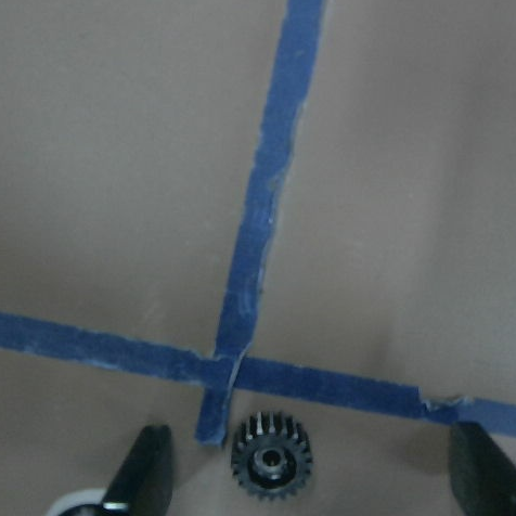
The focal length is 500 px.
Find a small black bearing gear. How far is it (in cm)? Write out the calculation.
Position in the image: (270, 456)
Endpoints: (232, 455), (311, 455)
Span in the image = 311 - 232 = 79 px
True span ≈ 2.2 cm
Distance = focal length × true span / span in the image = 500 × 2.2 / 79 = 13.9 cm
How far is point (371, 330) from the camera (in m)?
0.139
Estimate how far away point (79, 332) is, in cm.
13.5
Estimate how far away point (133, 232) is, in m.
0.131
